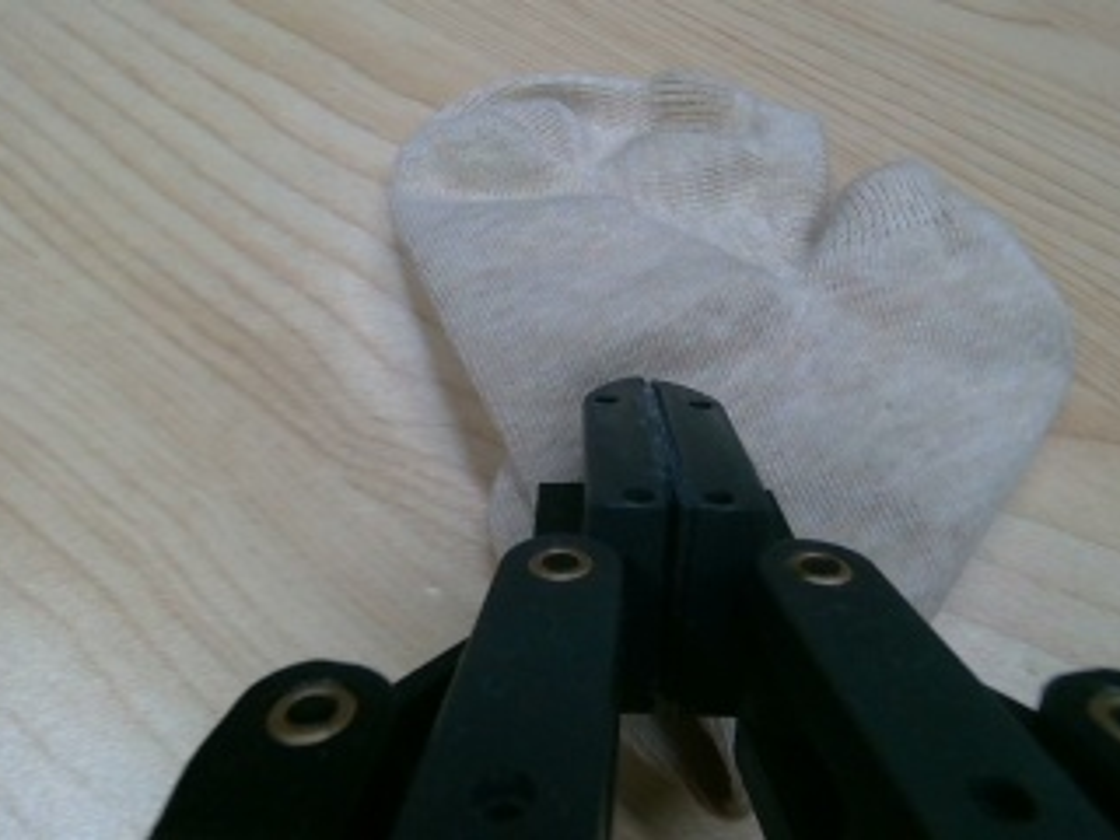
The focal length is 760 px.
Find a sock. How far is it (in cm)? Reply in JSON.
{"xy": [631, 236], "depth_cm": 12.1}
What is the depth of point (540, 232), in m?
0.120
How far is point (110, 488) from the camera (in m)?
0.109
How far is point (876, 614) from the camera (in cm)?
6.4
